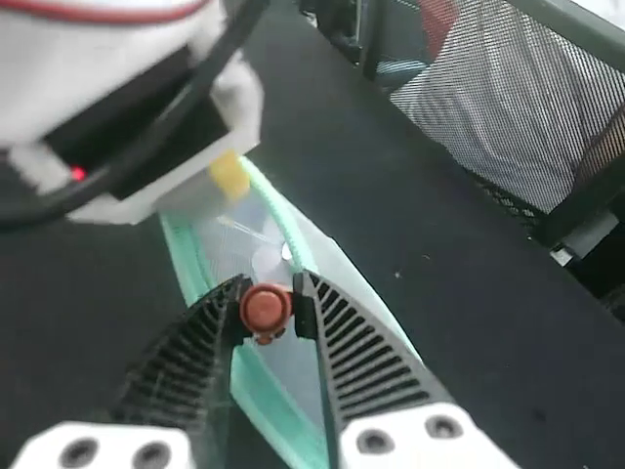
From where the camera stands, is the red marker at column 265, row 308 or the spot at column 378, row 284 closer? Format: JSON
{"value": "red marker at column 265, row 308"}

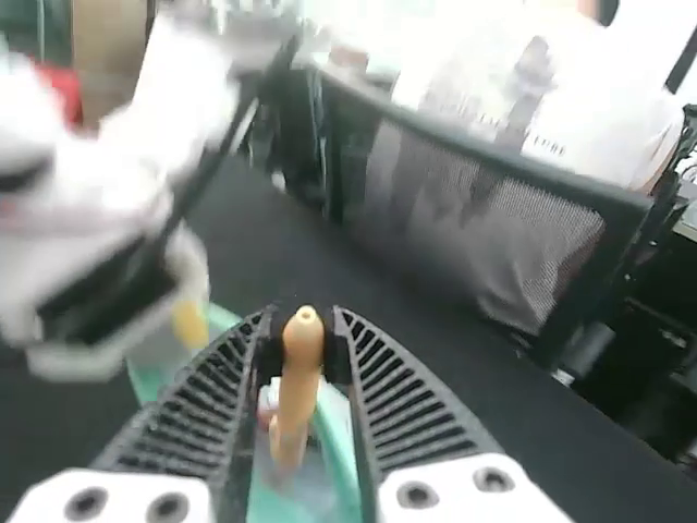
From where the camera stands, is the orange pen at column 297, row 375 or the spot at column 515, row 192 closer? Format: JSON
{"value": "orange pen at column 297, row 375"}

